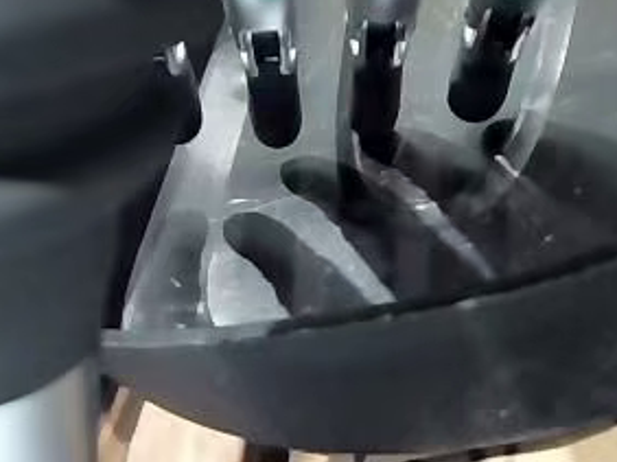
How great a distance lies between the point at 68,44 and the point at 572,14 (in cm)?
14.4

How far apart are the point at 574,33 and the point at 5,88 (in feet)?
0.47

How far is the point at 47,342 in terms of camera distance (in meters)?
0.07

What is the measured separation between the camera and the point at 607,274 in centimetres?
8.7

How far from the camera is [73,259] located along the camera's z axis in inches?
2.61

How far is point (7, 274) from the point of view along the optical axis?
0.203 feet

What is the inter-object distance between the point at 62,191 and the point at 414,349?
0.180ft

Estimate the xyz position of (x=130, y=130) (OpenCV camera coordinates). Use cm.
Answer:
(-1.6, -0.9, 6.4)

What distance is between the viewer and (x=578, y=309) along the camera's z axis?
0.299 ft

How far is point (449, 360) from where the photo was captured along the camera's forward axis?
0.10 m

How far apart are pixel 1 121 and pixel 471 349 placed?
6.7cm

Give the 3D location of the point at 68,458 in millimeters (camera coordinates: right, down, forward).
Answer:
(-27, 26, 79)

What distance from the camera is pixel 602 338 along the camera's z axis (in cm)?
9.6

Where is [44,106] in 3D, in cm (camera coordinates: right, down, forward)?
(-2.0, -1.0, 5.5)

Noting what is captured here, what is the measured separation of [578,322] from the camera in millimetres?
93

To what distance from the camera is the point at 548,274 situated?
3.50 inches
